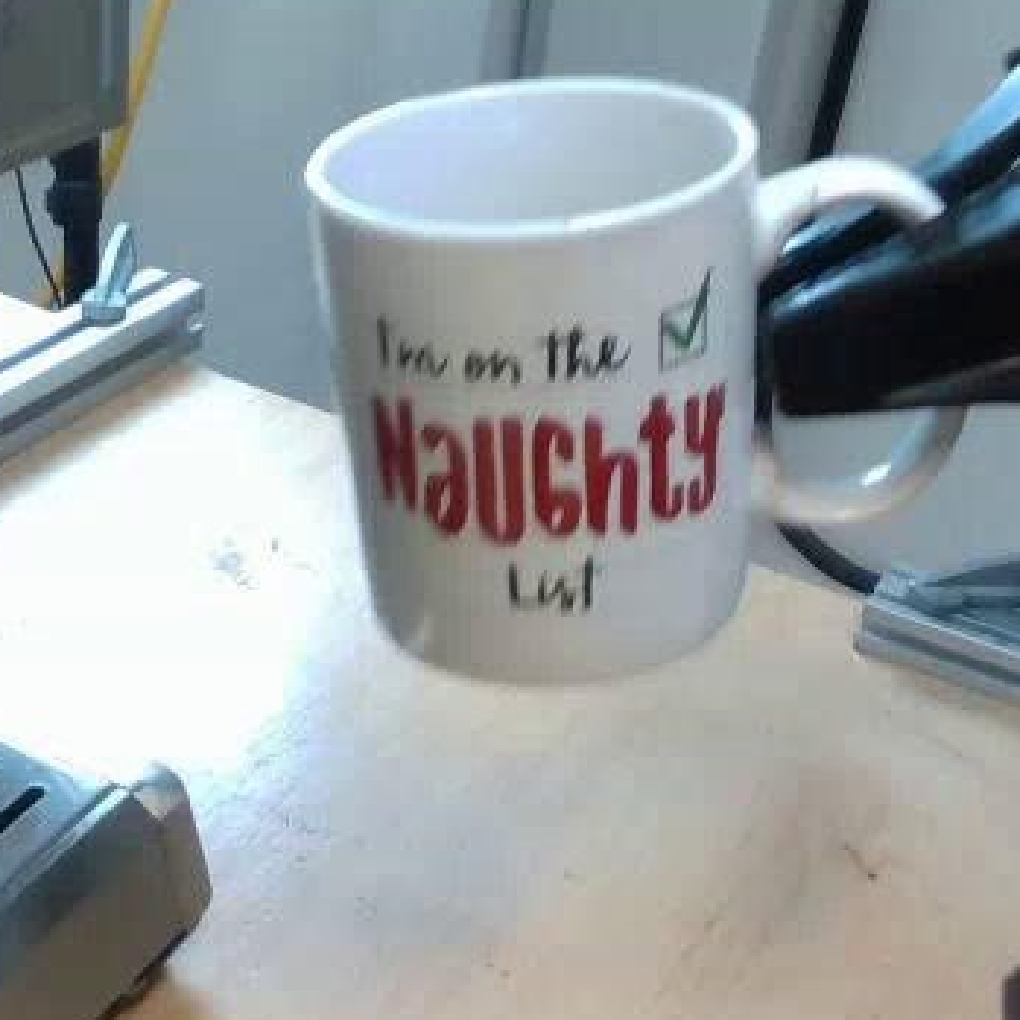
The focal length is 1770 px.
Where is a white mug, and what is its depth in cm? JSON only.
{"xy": [542, 252], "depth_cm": 28.9}
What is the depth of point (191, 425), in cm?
74.5
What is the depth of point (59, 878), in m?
0.43
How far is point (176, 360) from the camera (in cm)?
78.9
